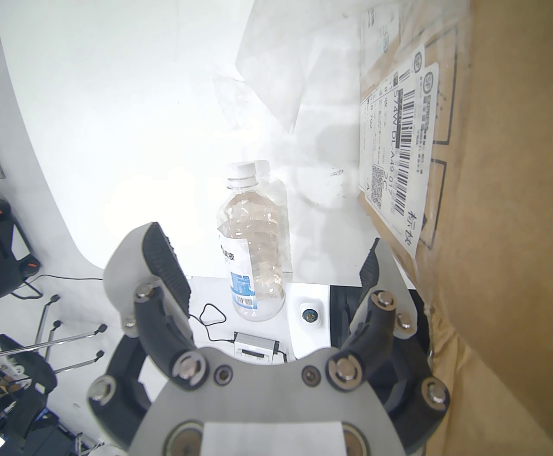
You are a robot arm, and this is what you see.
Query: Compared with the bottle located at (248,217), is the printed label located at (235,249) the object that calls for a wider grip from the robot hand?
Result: No.
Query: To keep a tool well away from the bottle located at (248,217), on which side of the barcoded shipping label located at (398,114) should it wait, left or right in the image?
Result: Right.
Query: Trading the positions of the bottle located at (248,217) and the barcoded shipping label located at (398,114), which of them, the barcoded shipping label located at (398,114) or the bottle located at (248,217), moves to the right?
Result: The bottle.
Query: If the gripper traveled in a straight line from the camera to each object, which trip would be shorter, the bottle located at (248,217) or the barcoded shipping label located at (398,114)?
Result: The barcoded shipping label.
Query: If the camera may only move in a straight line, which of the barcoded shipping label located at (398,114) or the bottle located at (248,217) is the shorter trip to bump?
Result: The barcoded shipping label.
